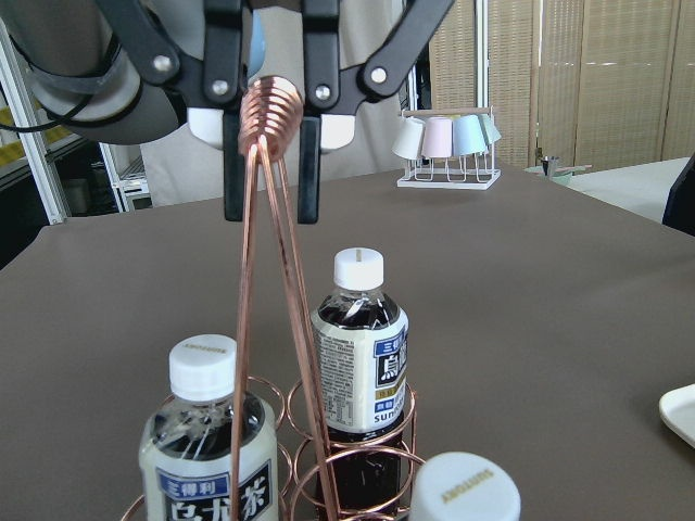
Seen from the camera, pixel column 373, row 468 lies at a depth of thirty-three centimetres.
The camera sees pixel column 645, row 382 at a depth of forty-nine centimetres.
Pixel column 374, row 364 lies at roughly thirty centimetres from the camera.
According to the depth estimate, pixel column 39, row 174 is one hundred twenty-four centimetres from the camera.
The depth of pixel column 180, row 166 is one hundred ninety centimetres.
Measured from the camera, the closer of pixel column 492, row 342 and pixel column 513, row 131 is pixel column 492, row 342.
